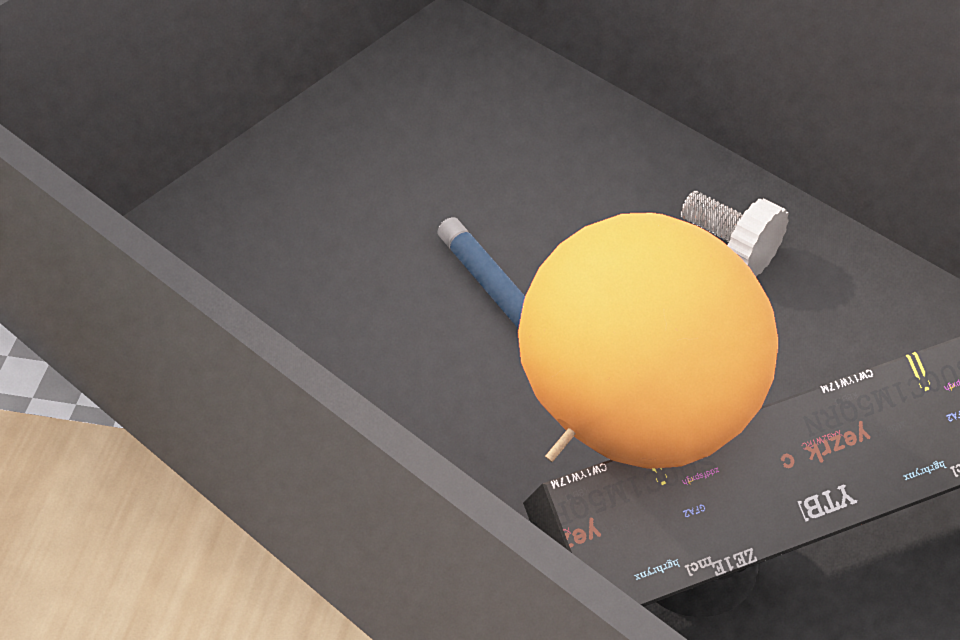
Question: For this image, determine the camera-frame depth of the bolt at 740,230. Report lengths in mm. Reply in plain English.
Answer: Estimated at 571 mm.

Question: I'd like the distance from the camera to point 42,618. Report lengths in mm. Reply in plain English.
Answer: It's about 509 mm away.

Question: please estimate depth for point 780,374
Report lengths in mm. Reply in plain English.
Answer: Point 780,374 sits about 559 mm away.

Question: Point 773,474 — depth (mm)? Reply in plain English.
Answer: Roughly 454 mm from the viewpoint.

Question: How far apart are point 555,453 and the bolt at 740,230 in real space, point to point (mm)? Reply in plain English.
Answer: About 176 mm, straight-line.

